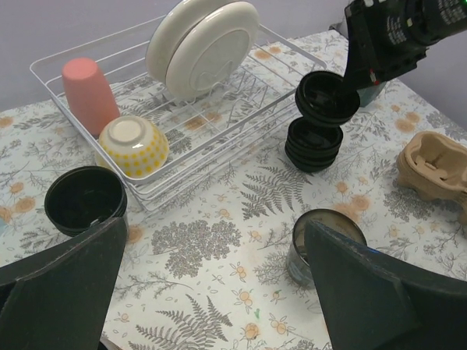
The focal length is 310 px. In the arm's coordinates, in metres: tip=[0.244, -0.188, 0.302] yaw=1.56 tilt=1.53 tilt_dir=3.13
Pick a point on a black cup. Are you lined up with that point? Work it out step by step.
Black cup: pixel (86, 195)
Where the gripper would land, going straight down: (195, 342)
Gap right in the image: about -0.150 m
Gap up in the image: about 0.152 m
Image right, in the arm's axes = (cos(yaw), sin(yaw)) = (cos(1.56), sin(1.56)) = (0.011, 1.000)
Image up, in the arm's axes = (-sin(yaw), cos(yaw)) = (-1.000, 0.011)
Move = gap right * image right + gap up * image up = -0.150 * (0.011, 1.000) + 0.152 * (-1.000, 0.011) = (-0.154, -0.148) m
Goal = tip + move = (0.244, -0.188) + (-0.154, -0.148) = (0.090, -0.336) m
Length of the move = sqrt((-0.154)^2 + (-0.148)^2) = 0.214 m
Lined up (within 0.02 m)? 0.214 >= 0.02, so no
